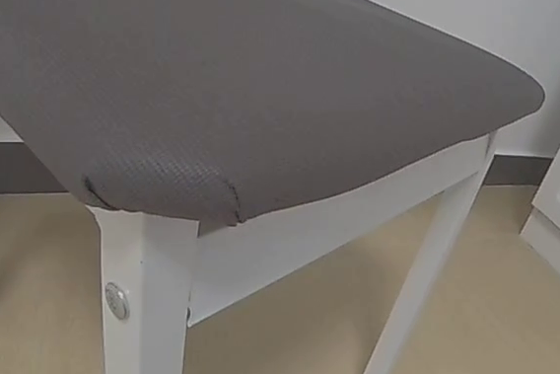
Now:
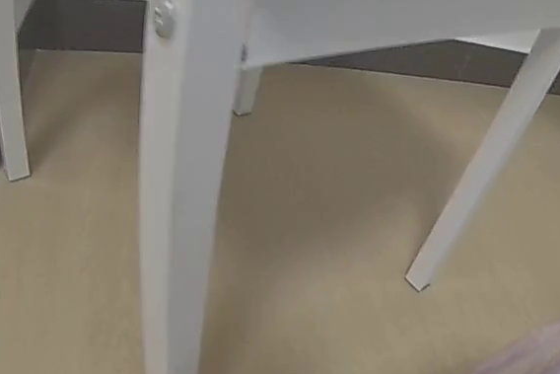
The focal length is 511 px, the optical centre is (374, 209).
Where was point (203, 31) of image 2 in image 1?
[152, 314]
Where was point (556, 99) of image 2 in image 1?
[483, 191]
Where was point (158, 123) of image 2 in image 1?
[121, 372]
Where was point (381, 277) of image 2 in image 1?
out of view
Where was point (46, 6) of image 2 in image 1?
out of view
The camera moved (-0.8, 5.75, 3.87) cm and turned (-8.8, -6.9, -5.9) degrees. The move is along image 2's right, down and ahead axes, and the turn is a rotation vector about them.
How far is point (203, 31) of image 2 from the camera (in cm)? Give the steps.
In image 1: (152, 314)
Lens distortion: too large to triangulate
Estimated depth ≈ 14.9 cm
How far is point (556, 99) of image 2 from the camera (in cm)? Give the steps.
In image 1: (483, 191)
Lens distortion: too large to triangulate
Estimated depth ≈ 118.5 cm
